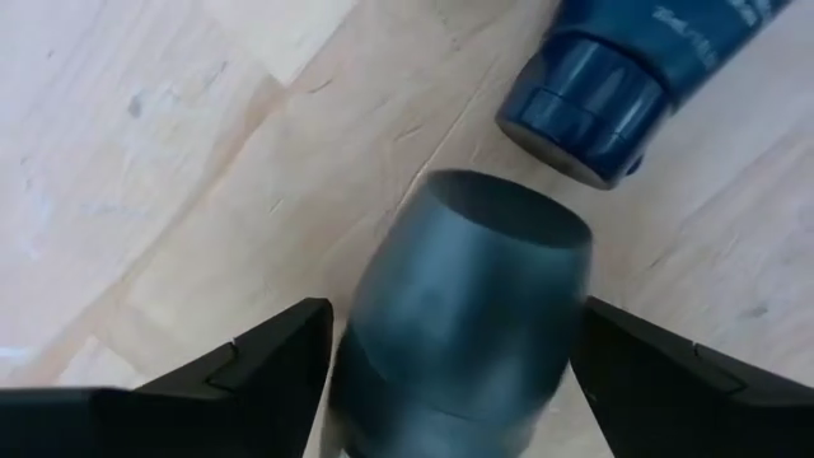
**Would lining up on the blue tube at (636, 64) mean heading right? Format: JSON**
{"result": true}

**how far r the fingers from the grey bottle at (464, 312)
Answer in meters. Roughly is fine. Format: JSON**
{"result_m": 0.03}

